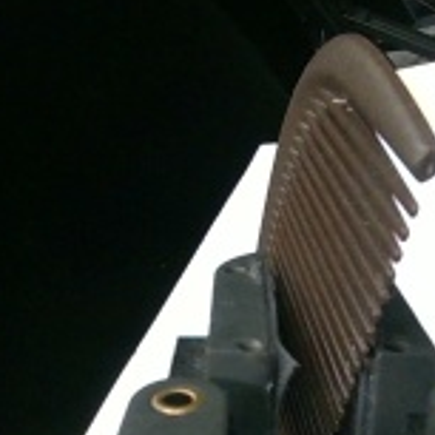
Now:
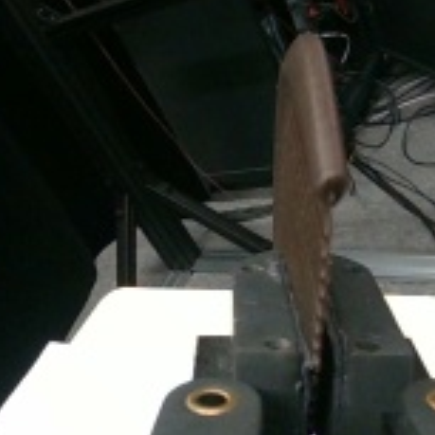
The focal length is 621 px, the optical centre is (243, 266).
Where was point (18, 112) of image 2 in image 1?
out of view
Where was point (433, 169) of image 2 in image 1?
out of view
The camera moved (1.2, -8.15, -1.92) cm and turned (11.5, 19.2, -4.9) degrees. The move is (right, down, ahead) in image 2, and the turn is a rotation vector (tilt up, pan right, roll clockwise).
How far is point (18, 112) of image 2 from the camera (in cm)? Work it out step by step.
Same point in image 1: out of view, so can't triangulate
Depth by eye ≈ 147.2 cm
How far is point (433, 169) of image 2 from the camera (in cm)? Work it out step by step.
Same point in image 1: out of view, so can't triangulate
Depth by eye ≈ 162.6 cm
